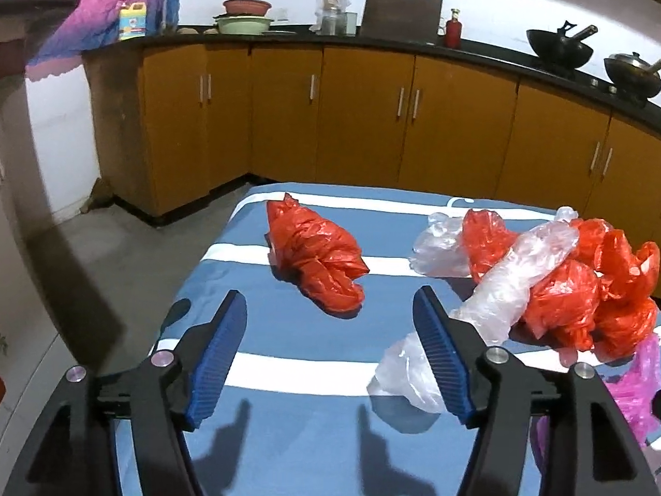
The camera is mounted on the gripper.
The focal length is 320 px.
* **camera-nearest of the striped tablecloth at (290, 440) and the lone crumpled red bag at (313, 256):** the striped tablecloth
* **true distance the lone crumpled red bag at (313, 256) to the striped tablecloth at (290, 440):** 146 mm
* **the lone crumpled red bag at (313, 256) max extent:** 106 mm
